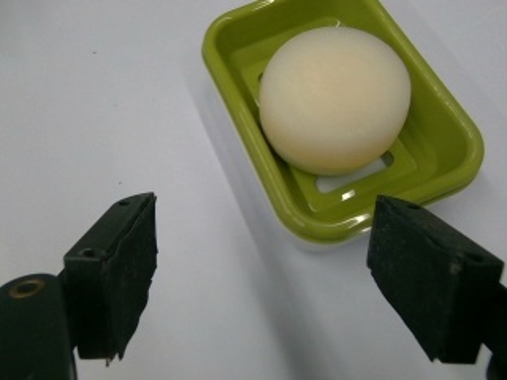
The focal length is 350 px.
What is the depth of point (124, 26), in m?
0.231
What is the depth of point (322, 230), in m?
0.135
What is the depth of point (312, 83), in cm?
14.4
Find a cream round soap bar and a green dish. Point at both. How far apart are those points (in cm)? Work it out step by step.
Cream round soap bar: at (335, 89), depth ≈ 14.2 cm
Green dish: at (431, 160), depth ≈ 16.1 cm
Offset in the image plane ≈ 5.9 cm
Depth offset = 16.1 - 14.2 = 1.9 cm
Distance = √(offset in the image plane² + depth offset²) = √(5.9² + 1.9²) = 6.2 cm
